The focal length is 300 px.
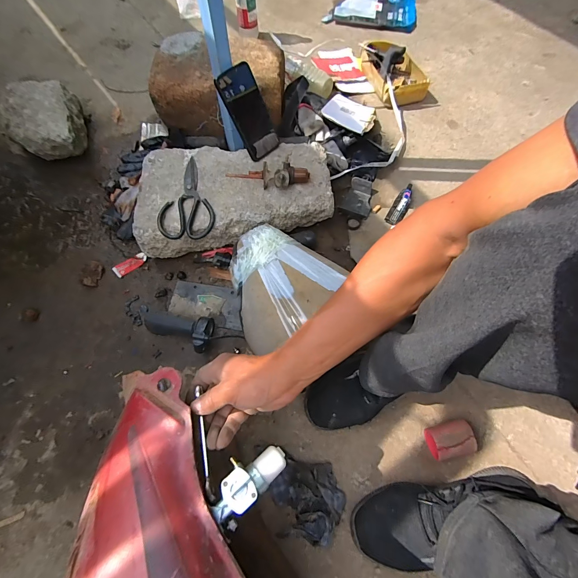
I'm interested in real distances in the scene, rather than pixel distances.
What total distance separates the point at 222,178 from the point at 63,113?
0.437m

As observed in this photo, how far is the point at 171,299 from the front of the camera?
65.5cm

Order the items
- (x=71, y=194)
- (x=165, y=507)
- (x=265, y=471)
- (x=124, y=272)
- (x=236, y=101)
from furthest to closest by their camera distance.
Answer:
(x=71, y=194) → (x=124, y=272) → (x=236, y=101) → (x=265, y=471) → (x=165, y=507)

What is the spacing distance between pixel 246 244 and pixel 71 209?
487mm

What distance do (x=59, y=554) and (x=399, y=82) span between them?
4.358 feet

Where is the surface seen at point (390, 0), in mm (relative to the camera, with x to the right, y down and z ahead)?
(409, -1157, 1170)

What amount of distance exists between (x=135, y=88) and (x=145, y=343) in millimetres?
793

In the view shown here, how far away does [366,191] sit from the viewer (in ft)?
2.517

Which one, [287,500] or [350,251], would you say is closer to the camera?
[287,500]

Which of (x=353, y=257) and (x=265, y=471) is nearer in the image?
(x=265, y=471)

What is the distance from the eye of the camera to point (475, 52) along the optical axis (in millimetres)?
1043

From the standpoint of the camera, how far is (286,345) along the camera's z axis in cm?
35.1

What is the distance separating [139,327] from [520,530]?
66.5 centimetres

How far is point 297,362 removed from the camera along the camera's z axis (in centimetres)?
34.7

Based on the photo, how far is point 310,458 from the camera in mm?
533

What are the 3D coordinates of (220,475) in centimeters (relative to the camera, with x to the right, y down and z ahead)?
(-11.1, 30.5, 50.7)

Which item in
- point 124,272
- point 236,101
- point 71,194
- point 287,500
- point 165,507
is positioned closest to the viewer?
point 165,507

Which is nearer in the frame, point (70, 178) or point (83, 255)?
point (83, 255)

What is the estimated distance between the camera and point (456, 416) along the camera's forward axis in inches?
21.55

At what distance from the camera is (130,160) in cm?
80.0

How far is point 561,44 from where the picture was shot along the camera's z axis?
1023 millimetres

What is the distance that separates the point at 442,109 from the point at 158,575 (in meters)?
1.187

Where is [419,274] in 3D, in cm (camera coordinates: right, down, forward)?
(14.8, -1.7, 33.4)
